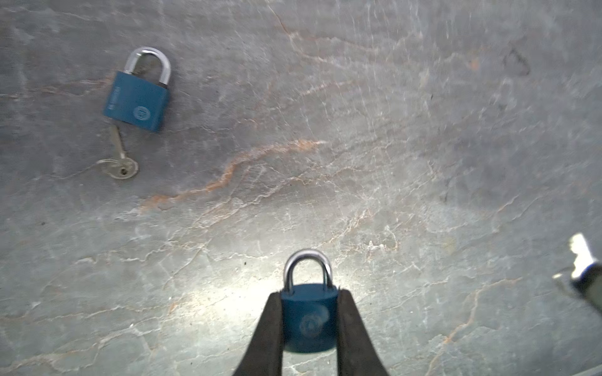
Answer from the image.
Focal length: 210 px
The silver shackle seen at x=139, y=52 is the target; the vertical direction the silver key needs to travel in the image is up.
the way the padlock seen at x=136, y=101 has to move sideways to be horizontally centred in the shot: right.
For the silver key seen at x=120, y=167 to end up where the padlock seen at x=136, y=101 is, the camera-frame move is 0.8 inches to the right, 1.9 inches up and 0.3 inches back.
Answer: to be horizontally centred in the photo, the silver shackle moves right.
